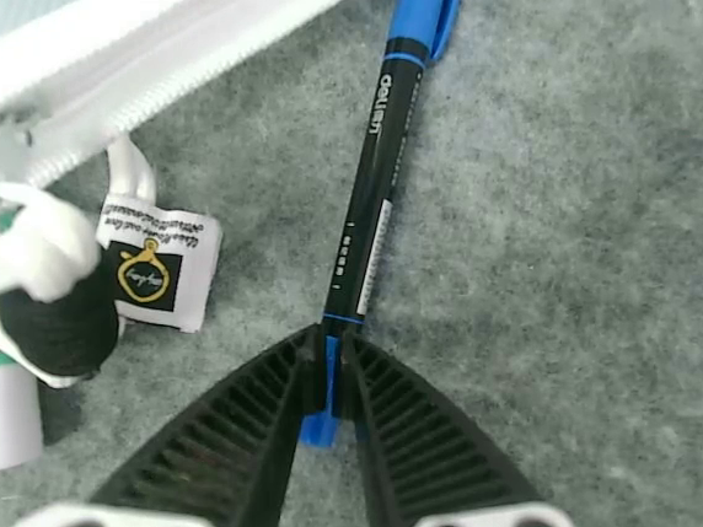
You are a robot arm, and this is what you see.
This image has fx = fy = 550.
1. Given 8.4 centimeters, is the point at (305,134) nearer the camera than that? True or false?
false
2. In this picture, how far from the camera is the blue-and-black pen at (368,182)? Give it in cm. Reply in plain English.
13.4 centimeters or so.
3. Is the point at (170,478) in excess of 20 centimeters from the lens? True or false?
false
4. Camera distance of the point at (626,200)? Give it in cm. Reply in plain English.
Looks like 13.9 centimeters.
5. Tell me the distance between the camera and the point at (176,130). Give it in cm. Reply in plain English.
It's roughly 14.4 centimeters from the lens.
